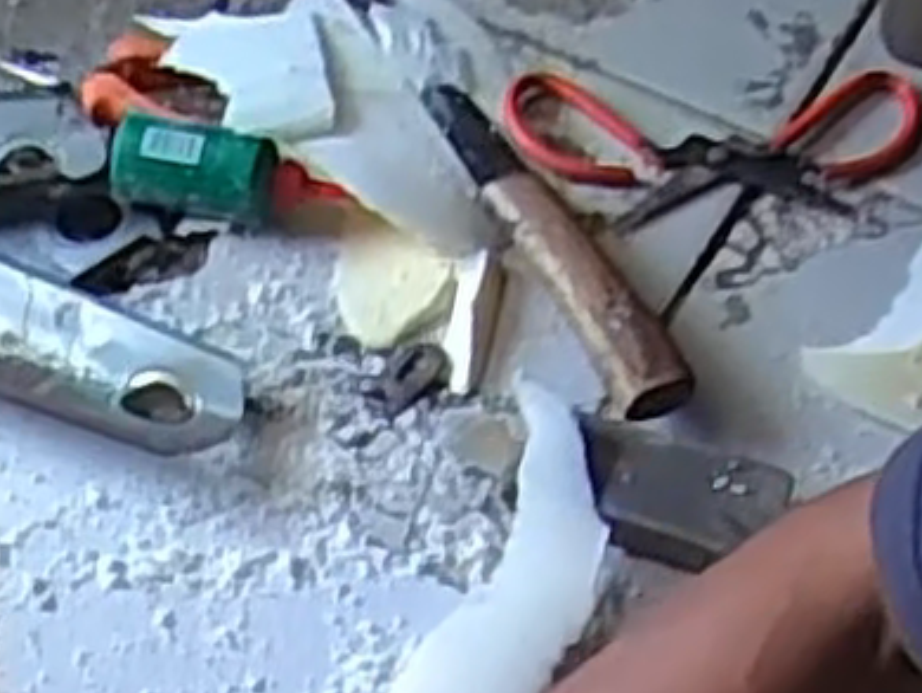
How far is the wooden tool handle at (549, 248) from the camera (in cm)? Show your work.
Edge pixels: (453, 85), (660, 417)
Physical size ≈ 18.4 cm
Apparent size = √((660 - 453)² + (417 - 85)²) = 391 px
Focal length ≈ 1670 px
Depth = focal length × physical size / apparent size = 1670 × 18.4 / 391 = 78.6 cm
